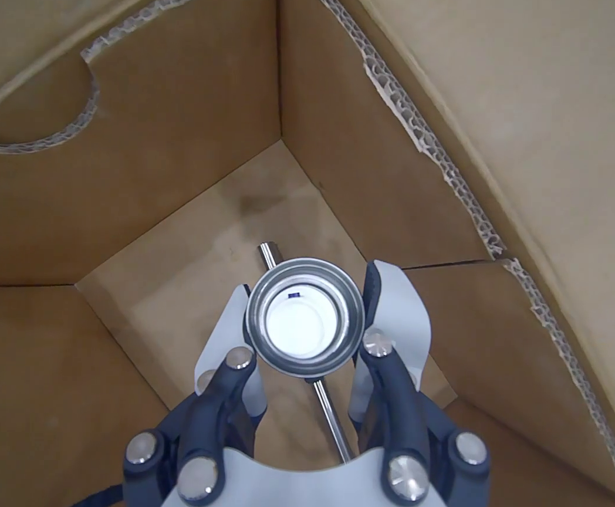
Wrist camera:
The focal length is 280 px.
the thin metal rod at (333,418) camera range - 23.5 centimeters
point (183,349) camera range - 24.1 centimeters
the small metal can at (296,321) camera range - 9.5 centimeters
